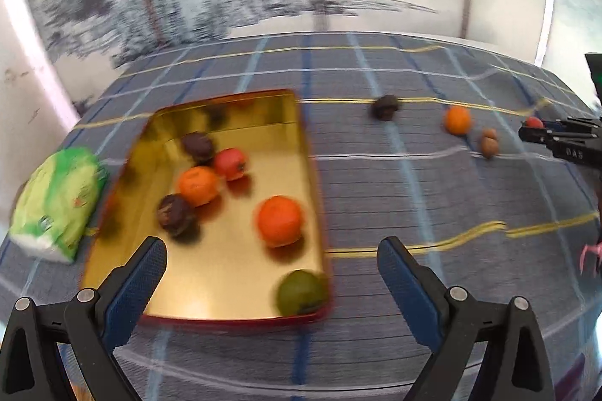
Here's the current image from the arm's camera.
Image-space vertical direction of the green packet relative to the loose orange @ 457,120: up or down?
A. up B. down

B.

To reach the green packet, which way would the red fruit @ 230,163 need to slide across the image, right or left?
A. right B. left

B.

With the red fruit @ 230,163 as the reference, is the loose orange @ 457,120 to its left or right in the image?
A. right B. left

A.

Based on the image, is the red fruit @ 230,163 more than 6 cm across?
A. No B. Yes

A.

